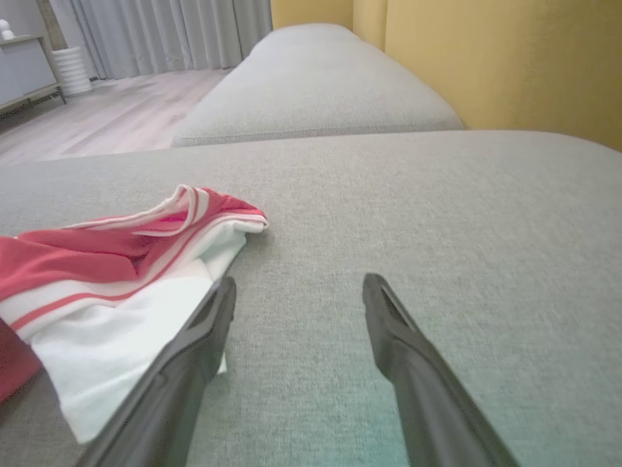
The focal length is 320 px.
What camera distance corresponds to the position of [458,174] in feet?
0.97

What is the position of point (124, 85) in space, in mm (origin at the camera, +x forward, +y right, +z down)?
(2972, -1738, -1377)

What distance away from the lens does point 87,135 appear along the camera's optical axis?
177.6 centimetres

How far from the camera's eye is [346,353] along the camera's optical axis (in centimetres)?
15.4

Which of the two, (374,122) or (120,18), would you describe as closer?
(374,122)

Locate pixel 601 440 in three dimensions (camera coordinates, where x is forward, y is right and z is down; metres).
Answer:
(0.124, 0.119, 0.084)

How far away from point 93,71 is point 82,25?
0.41m

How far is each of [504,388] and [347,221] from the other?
0.456ft

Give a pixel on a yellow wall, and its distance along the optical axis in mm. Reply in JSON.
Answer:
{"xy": [528, 65], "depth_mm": 496}

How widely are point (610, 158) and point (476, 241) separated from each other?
0.820ft

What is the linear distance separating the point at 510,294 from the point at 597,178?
0.666ft

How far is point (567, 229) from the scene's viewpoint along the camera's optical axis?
229 mm

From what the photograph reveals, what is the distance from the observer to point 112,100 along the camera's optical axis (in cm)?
248.9

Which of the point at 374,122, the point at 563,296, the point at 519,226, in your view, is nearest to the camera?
the point at 563,296

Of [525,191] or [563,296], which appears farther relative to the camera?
[525,191]

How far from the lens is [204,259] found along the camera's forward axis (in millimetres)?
197

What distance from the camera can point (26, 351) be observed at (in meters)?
0.14

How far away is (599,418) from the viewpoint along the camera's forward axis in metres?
0.13
